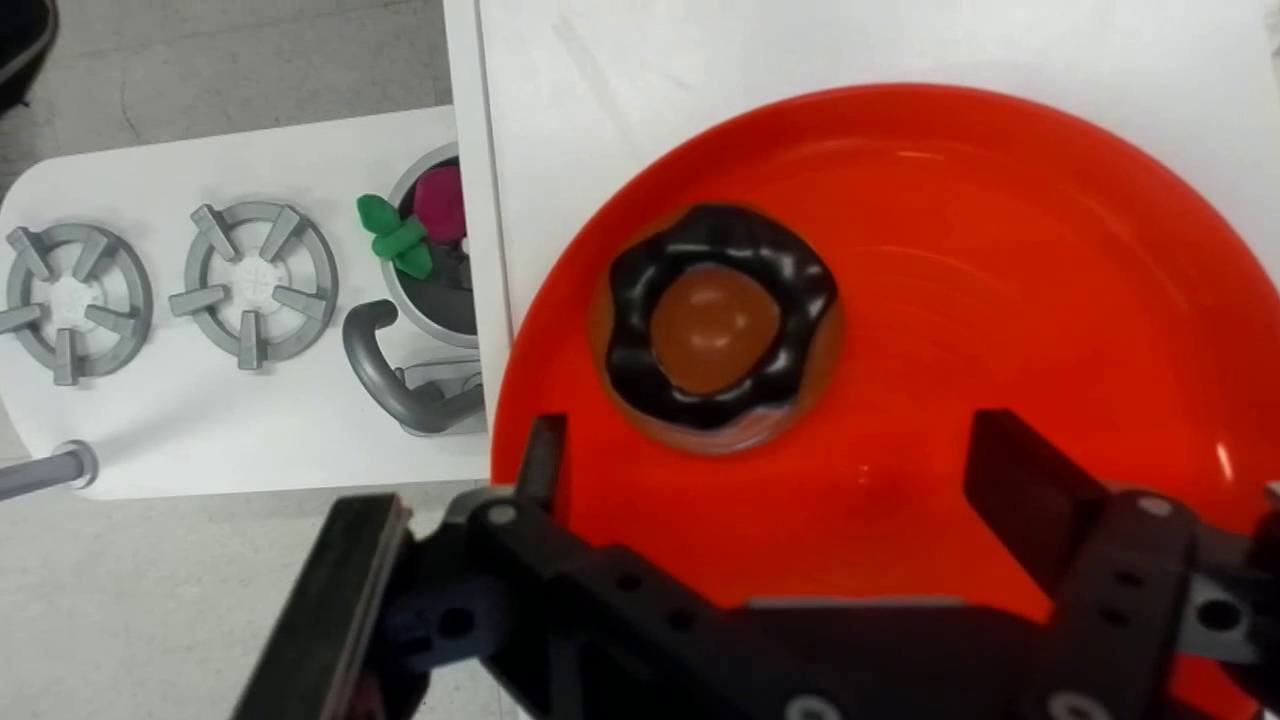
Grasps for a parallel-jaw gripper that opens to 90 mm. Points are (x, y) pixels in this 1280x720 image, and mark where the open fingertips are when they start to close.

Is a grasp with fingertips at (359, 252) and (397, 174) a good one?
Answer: Yes

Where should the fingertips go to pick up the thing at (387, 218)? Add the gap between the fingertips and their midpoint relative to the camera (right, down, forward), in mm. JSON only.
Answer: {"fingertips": [[358, 234], [414, 203]], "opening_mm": 53, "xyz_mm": [-204, -113, 592]}

